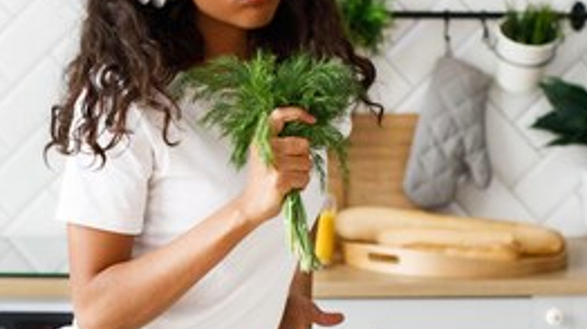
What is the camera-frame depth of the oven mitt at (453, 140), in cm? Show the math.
Edges: (469, 62), (437, 210)
True span across the view ~ 34.8 cm
Span in pixels = sqrt((469 - 437)**2 + (210 - 62)**2) = 151 px
Focal length ~ 1880 px
Depth = focal length * true span / span in pixels = 1880 * 34.8 / 151 = 433.3 cm
